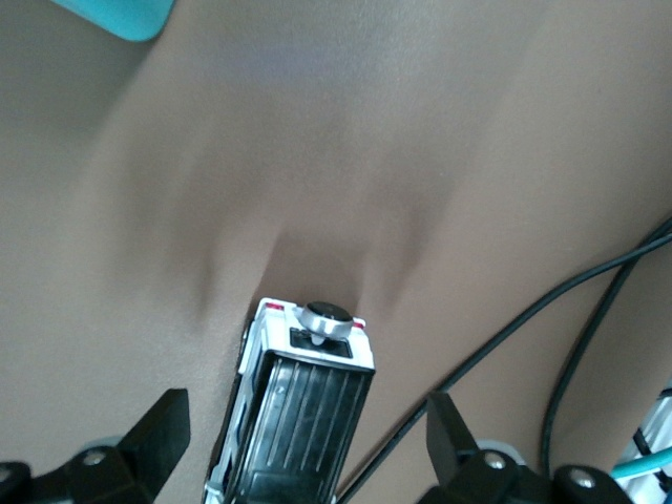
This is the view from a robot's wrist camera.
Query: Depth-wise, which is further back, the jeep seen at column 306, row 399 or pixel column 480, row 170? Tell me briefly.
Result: It would be pixel column 480, row 170.
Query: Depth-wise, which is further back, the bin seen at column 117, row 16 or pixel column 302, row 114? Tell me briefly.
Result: It would be pixel column 302, row 114.
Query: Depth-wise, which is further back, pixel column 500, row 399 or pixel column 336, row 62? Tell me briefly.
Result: It would be pixel column 500, row 399.
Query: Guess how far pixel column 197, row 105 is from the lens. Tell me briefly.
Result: Around 163 millimetres.
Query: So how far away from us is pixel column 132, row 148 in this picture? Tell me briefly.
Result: It's about 162 millimetres away.
